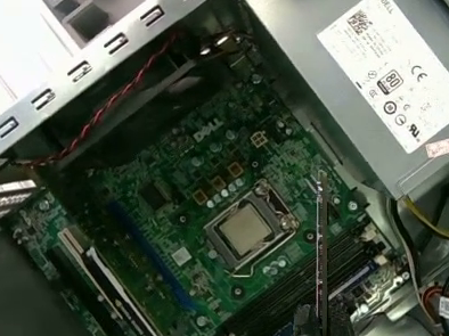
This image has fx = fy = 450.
From where the picture was taken, the CPU socket seen at x=258, y=222 is about 367 mm away.
The CPU socket seen at x=258, y=222 measures 66 mm across.
